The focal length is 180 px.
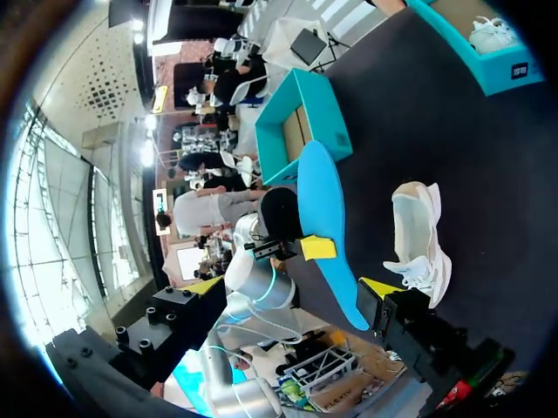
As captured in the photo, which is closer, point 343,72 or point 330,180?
point 330,180

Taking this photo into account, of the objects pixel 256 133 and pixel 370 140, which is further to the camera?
pixel 256 133

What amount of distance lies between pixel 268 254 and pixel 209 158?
8.893ft

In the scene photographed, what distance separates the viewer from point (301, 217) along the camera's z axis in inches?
9.91

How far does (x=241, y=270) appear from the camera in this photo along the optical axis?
402 mm

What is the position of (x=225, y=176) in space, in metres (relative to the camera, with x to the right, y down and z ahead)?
(-1.094, -0.626, 2.844)

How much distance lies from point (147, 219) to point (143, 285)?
2449mm

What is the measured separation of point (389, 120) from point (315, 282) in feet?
2.234

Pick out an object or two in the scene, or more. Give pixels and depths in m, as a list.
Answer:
- shoe [418, 239]: 0.318 m
- insole [326, 226]: 0.204 m

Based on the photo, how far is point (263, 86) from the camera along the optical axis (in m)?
1.720

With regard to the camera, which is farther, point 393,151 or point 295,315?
point 295,315

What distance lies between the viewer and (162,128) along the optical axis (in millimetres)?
4364

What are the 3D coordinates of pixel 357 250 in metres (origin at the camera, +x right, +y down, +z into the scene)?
(0.203, 0.111, 0.533)

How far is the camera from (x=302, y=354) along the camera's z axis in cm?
193.5

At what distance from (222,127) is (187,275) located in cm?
544.2

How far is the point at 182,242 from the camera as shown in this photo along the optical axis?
6.019 m

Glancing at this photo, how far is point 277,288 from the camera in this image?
42.4 centimetres

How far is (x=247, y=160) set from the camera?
240.0 cm
